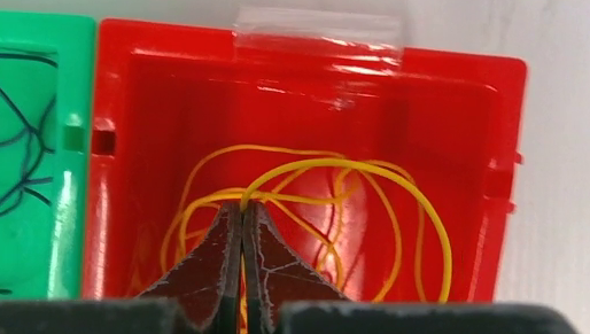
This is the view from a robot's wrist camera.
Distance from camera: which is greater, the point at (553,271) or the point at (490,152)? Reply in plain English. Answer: Probably the point at (553,271).
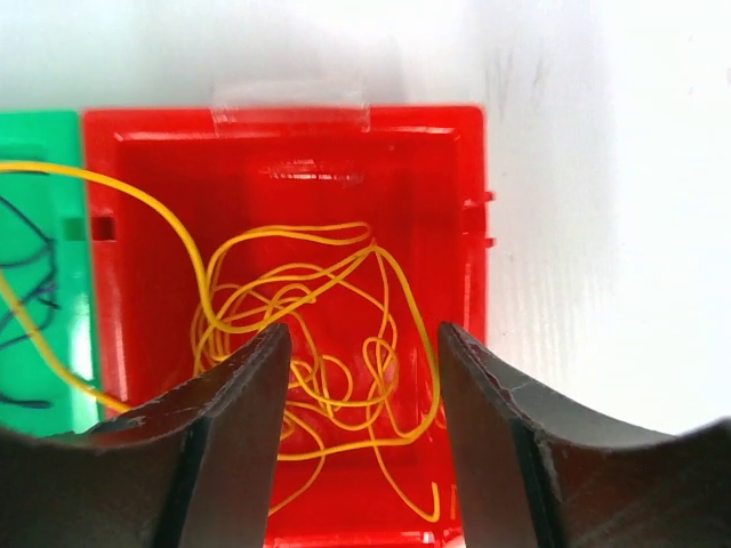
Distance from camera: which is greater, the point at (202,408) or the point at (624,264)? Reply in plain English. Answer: Probably the point at (624,264).
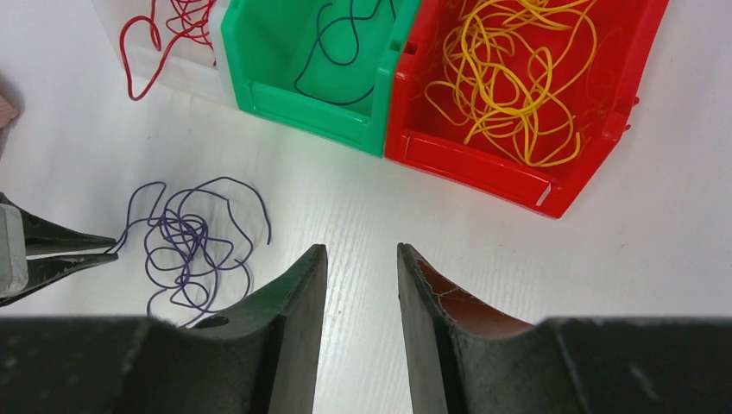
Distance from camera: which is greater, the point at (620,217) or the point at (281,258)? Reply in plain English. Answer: Probably the point at (281,258).
